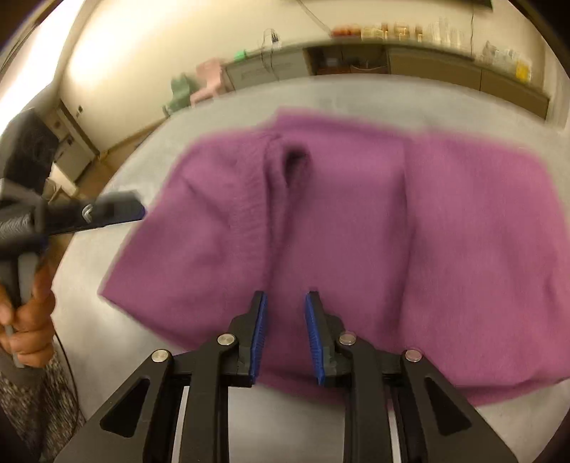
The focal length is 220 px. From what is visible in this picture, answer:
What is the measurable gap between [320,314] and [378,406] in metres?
0.049

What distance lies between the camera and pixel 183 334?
0.111 metres

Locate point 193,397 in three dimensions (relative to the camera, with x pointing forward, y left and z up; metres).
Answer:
(0.045, 0.024, -0.041)

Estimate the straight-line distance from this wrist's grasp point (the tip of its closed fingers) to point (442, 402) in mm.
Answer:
101

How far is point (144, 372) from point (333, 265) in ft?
0.336

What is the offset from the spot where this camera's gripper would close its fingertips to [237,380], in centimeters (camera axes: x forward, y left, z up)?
(-7.2, 1.5, -0.5)

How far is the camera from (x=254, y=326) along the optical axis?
0.078 m

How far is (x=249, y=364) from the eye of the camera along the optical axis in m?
0.061

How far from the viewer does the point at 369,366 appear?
0.185 ft

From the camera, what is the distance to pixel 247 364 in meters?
0.061

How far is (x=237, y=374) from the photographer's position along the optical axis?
57mm

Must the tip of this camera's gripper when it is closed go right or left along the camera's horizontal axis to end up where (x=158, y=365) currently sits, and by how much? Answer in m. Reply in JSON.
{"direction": "left", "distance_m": 0.041}

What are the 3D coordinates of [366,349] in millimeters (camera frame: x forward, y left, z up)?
(64, -27, -35)

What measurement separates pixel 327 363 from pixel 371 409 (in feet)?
0.076

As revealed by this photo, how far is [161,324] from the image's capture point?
0.114 metres

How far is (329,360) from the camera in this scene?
6.3cm

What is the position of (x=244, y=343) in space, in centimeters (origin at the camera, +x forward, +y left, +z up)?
(6.9, 1.4, -3.4)

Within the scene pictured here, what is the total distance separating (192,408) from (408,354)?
6.8 centimetres

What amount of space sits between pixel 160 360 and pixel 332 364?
0.056 meters

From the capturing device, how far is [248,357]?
6.4 cm
